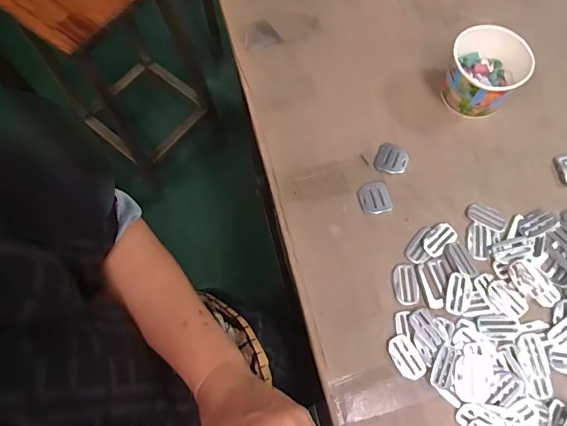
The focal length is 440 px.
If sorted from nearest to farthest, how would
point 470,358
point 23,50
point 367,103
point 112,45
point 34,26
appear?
point 470,358
point 367,103
point 34,26
point 23,50
point 112,45

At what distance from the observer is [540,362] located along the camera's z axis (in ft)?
1.552

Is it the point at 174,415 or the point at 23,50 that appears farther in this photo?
the point at 23,50

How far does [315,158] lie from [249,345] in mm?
259

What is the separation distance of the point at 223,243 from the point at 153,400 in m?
1.007

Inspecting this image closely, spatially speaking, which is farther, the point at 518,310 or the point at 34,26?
the point at 34,26

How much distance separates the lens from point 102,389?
0.955ft

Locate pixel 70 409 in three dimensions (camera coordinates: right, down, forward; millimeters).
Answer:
(-127, 117, 264)

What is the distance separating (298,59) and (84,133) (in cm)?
107.6

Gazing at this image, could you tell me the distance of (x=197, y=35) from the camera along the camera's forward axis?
72.81 inches

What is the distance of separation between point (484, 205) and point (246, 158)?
96.7cm

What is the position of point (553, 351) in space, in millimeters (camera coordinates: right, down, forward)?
(291, 148, 477)

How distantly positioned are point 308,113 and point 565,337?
40.1 cm

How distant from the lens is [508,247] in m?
0.517

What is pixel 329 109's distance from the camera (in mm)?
603

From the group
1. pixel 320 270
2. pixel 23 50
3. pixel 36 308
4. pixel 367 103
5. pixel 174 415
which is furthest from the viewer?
pixel 23 50

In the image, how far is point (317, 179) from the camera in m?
0.563

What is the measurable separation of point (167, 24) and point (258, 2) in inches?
51.04

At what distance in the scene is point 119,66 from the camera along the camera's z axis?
144.7 cm

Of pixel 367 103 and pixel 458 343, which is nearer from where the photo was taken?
pixel 458 343

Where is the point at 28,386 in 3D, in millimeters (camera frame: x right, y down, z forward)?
(-140, 95, 244)

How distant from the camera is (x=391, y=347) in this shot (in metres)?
0.481

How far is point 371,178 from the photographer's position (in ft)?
1.843
